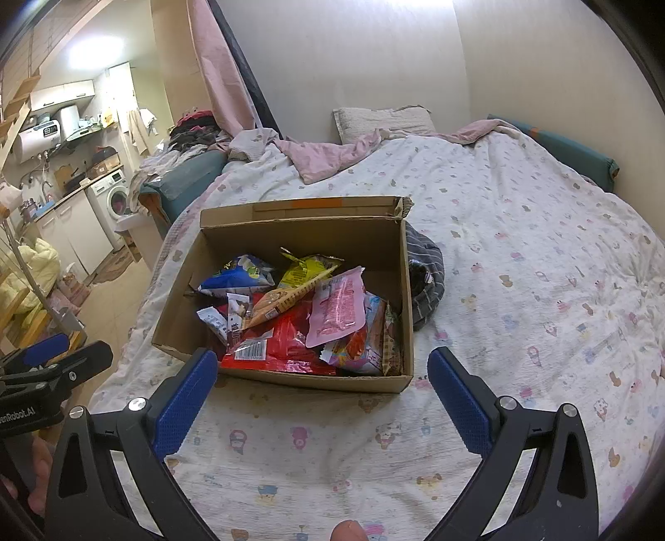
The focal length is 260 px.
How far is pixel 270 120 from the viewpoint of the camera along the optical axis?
3.533 ft

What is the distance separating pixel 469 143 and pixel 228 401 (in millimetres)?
1293

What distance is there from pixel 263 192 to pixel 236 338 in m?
0.54

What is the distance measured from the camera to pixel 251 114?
0.99 meters

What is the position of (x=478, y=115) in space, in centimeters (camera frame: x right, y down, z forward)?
(107.2, -110.6, 125.1)

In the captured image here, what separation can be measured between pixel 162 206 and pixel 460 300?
2.141 ft

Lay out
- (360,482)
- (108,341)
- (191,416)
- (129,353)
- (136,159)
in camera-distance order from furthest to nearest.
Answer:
(136,159), (108,341), (129,353), (360,482), (191,416)

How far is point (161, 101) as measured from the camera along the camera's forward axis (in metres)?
2.19

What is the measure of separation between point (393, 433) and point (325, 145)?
100.1 centimetres

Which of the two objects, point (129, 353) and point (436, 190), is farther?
point (436, 190)

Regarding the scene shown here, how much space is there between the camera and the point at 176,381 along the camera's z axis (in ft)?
0.26

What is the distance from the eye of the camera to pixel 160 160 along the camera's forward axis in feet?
2.55

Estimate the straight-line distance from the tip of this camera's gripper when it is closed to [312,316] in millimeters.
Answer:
132

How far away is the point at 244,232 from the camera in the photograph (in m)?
0.34

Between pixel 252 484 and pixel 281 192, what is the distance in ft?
2.37

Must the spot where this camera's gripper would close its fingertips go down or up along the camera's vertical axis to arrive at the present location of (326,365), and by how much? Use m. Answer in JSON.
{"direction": "down", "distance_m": 0.045}

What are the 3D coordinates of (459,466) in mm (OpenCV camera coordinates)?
(130, 179, 166)

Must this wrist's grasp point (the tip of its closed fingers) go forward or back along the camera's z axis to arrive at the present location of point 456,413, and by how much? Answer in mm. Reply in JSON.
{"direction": "back", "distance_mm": 53}

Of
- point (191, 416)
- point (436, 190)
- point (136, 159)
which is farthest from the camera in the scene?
point (136, 159)

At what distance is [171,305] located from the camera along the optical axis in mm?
281

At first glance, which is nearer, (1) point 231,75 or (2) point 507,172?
(2) point 507,172

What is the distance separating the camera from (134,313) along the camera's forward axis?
1.26m

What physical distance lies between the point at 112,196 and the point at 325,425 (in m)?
3.04

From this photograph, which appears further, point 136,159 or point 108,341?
point 136,159

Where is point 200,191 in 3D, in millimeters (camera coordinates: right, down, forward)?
(-363, -255, 672)

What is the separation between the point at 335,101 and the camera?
1388mm

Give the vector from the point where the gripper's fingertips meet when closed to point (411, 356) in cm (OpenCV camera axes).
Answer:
(7.3, 2.9, 6.7)
